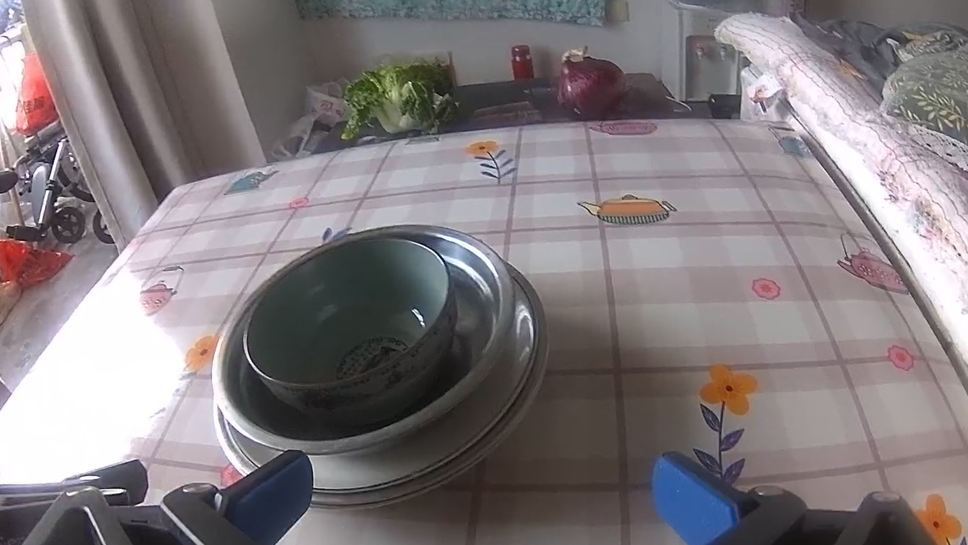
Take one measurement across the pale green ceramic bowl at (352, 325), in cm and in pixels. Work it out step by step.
Real size ≈ 10.8 cm
Opposite edges: (271, 392), (448, 267)
Size in pixels = √((448 − 271)² + (392 − 267)²) = 217 px
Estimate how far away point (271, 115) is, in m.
1.734
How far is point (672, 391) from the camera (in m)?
0.285
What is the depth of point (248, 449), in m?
0.248
